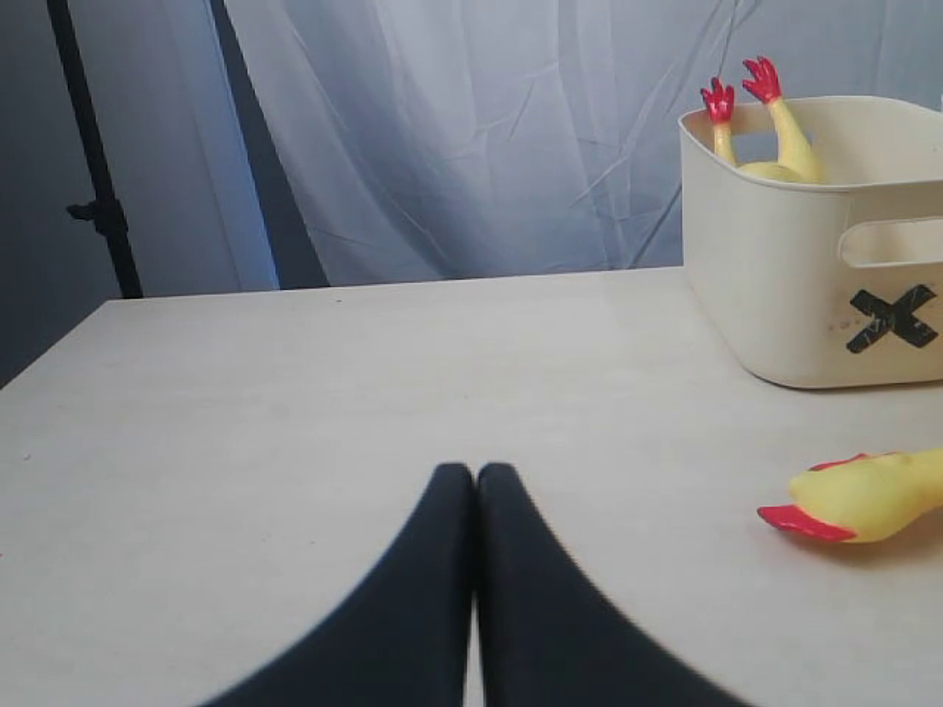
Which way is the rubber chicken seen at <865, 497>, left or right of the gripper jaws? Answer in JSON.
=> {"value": "right"}
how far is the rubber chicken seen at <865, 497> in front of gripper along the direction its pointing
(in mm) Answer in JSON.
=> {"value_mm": 205}
